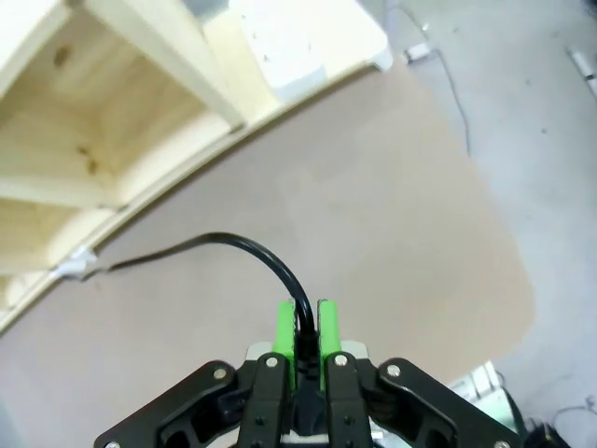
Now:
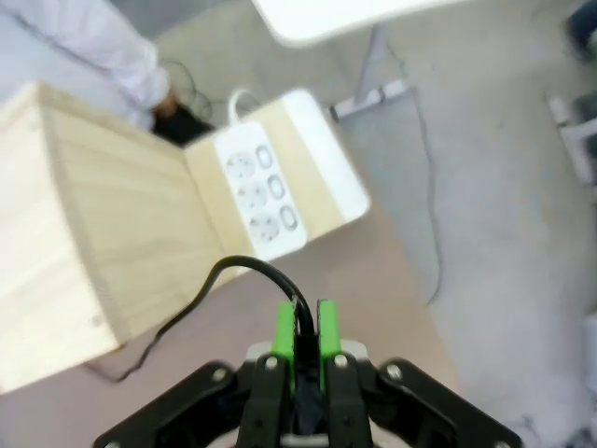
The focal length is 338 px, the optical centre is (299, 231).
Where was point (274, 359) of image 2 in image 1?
on the gripper
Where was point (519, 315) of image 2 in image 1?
[573, 276]
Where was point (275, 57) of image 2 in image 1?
hidden
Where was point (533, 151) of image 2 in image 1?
[565, 104]
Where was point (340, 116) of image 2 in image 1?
hidden
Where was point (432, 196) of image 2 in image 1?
[470, 152]
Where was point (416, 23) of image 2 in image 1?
out of view
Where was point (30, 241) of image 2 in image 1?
out of view
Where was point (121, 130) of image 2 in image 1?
out of view
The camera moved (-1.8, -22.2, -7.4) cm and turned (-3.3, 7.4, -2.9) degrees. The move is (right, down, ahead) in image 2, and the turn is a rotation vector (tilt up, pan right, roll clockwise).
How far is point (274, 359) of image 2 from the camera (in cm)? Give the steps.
Same point in image 1: it moves with the camera, so can't triangulate
Estimated depth: about 10.7 cm
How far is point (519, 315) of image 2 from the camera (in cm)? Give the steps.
Same point in image 1: (573, 276)
Lens distortion: too large to triangulate
Estimated depth: about 139.4 cm
